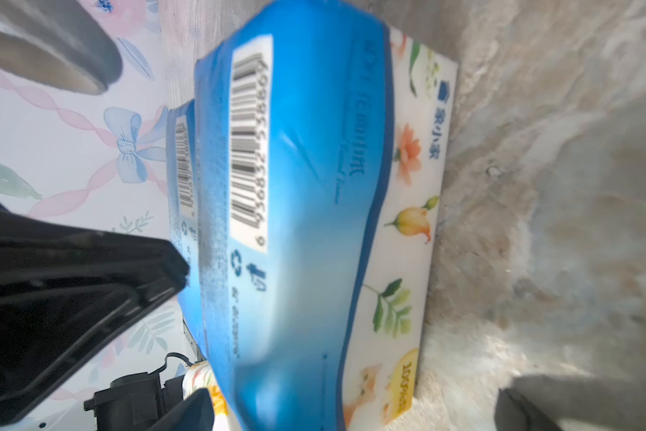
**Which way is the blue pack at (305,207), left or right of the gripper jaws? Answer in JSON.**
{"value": "left"}

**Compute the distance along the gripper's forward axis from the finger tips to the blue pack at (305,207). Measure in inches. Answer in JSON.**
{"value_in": 0.3}

